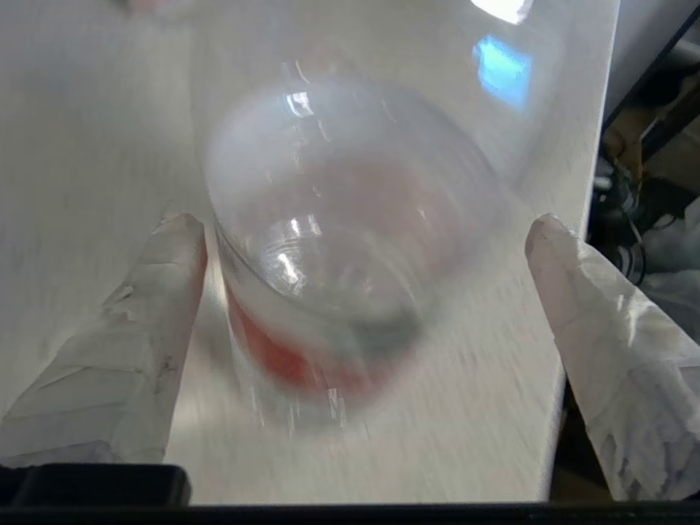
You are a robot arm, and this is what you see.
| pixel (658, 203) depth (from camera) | 1.012 m |
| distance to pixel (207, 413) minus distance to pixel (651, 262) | -0.777 m |
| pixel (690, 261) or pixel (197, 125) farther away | pixel (690, 261) |
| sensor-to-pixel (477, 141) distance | 0.270 m |
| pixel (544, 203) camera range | 0.257 m |
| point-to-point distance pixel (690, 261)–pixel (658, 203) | 0.169 m |
